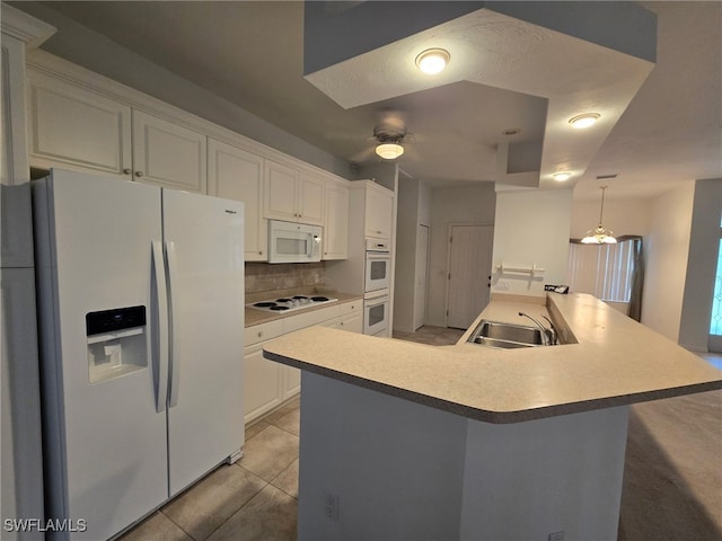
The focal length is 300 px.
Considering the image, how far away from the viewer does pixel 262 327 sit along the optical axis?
7.56 ft

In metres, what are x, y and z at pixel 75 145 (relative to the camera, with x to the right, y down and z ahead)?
(-1.45, -0.63, 1.52)

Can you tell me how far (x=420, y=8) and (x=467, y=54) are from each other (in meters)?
0.23

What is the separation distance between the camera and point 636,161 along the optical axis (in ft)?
11.7

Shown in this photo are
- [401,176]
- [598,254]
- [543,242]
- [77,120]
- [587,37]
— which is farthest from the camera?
[598,254]

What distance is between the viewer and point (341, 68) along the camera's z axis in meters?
1.20

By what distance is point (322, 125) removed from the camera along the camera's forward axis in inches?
114

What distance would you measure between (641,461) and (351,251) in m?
3.02

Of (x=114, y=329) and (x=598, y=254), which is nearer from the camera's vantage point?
(x=114, y=329)

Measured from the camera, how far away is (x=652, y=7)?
4.49 ft

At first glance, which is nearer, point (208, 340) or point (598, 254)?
point (208, 340)

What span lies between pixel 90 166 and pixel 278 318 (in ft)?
4.85

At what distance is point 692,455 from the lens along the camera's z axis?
217cm

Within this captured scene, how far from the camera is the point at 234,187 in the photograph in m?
2.35

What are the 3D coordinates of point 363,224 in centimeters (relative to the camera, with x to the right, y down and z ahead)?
(3, -54, 356)

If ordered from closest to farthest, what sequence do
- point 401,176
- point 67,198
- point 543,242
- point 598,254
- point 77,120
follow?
point 67,198, point 77,120, point 543,242, point 401,176, point 598,254

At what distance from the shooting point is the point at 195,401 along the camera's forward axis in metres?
1.72

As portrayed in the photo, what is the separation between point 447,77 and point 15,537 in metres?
2.58

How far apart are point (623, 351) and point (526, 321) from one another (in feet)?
4.10

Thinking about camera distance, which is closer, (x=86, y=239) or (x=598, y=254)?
(x=86, y=239)

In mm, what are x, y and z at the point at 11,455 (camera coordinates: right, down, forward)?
(-1401, 745, 1209)

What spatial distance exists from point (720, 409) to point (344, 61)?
4.38 m

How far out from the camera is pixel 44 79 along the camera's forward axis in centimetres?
140
